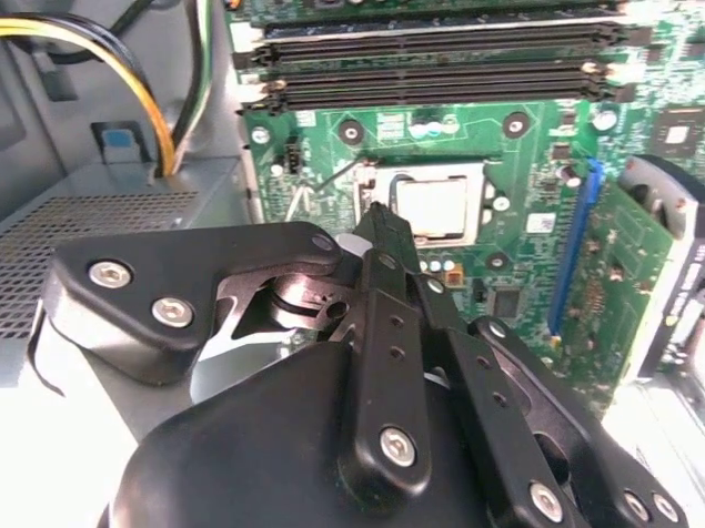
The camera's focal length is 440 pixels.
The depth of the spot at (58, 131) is 22.4 centimetres.
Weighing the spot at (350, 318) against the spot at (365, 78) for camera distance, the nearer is the spot at (350, 318).
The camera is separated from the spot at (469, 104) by 19.6 centimetres.
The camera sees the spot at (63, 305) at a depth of 6.7 centimetres.
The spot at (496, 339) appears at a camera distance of 11.8 centimetres.
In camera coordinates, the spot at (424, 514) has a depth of 6.5 centimetres.
